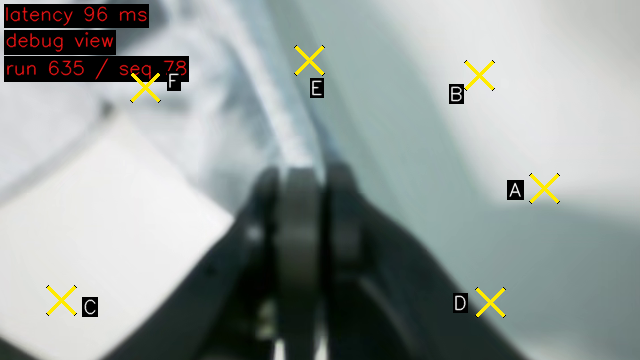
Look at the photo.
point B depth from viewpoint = 17.0 cm
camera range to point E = 20.7 cm
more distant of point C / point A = point C
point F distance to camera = 25.0 cm
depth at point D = 16.3 cm
